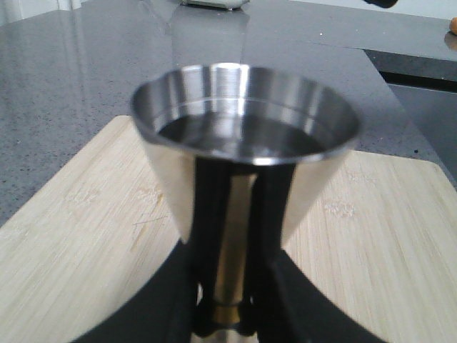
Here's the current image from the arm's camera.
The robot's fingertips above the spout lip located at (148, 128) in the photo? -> no
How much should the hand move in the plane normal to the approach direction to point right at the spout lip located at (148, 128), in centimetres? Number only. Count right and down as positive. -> -1.4, -5.4
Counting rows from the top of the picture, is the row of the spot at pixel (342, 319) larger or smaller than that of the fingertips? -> larger
